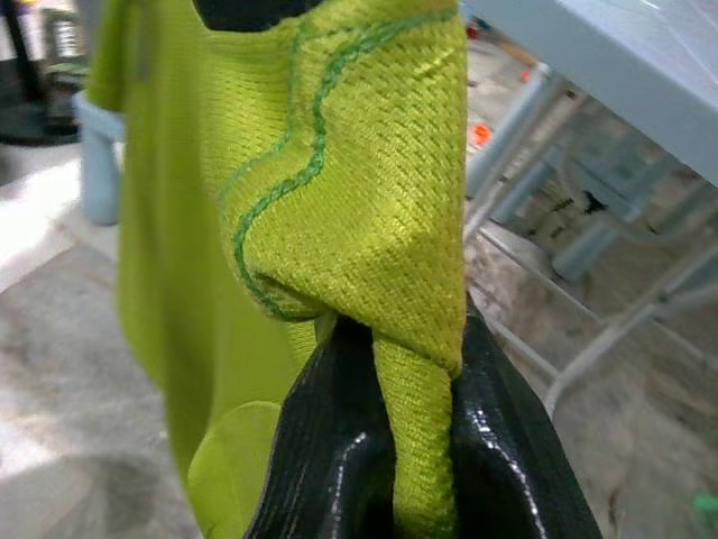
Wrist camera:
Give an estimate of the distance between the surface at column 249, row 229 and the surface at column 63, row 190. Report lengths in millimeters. 1126 mm.
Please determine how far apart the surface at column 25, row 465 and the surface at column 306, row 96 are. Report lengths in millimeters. 890 mm.
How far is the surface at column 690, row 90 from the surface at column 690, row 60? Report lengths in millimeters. 62 mm.
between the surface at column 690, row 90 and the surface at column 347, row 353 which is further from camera The surface at column 690, row 90.
